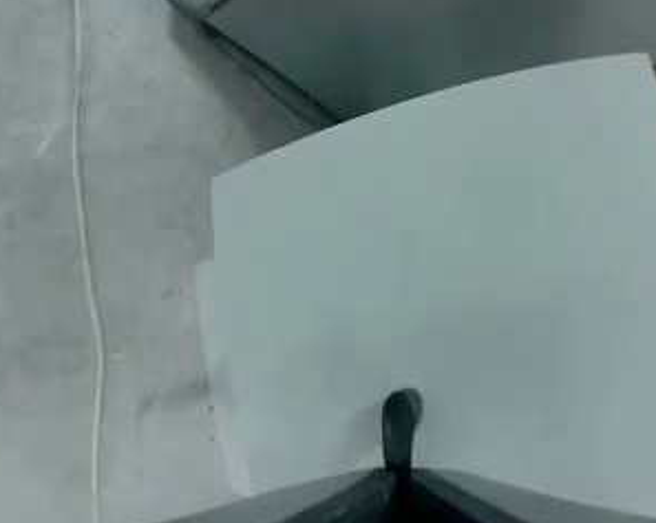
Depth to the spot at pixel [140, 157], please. 40.3 centimeters.
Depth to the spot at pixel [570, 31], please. 45.6 centimeters.
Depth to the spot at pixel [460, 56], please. 57.8 centimeters.
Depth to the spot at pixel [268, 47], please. 55.2 centimeters.
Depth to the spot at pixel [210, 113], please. 51.3 centimeters.
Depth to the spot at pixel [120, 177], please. 37.7 centimeters.
